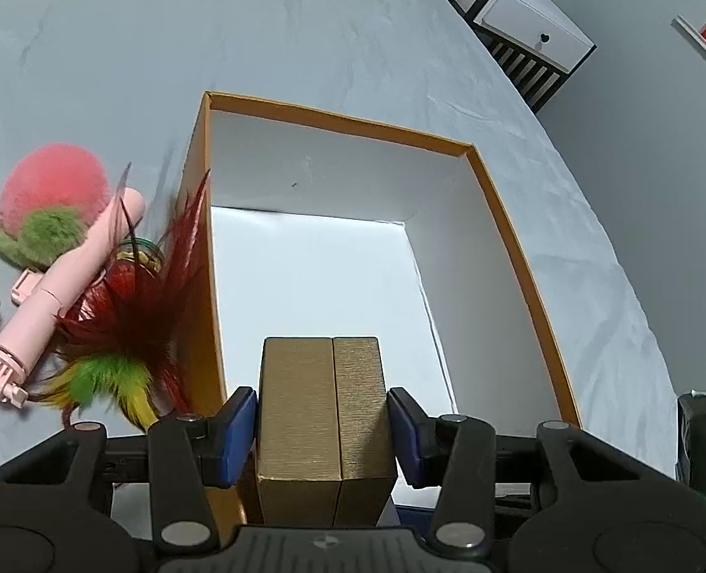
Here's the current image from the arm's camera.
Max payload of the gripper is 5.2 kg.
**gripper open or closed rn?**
Closed on an object

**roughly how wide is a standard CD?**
12 cm

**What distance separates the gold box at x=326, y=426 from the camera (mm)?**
Approx. 132 millimeters

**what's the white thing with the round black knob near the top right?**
It's the front of a drawer.

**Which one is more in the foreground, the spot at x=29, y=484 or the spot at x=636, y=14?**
The spot at x=29, y=484

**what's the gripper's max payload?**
5.2 kg

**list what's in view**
Gripper, gold block, open box, pom-poms, feathers, pink stick-like object, white drawer

